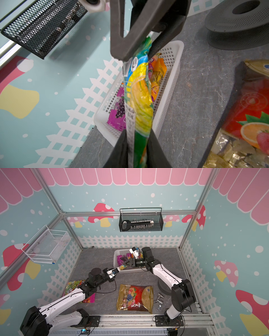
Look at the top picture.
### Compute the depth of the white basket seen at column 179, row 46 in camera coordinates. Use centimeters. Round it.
30 cm from the camera.

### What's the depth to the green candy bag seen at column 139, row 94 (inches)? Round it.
3 in.

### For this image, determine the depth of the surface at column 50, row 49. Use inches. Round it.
11 in from the camera.

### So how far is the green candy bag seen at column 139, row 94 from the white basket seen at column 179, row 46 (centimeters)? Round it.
Somewhere around 30 cm.

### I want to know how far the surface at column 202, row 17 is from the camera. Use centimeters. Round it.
Roughly 47 cm from the viewpoint.

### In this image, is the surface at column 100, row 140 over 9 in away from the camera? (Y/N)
Y

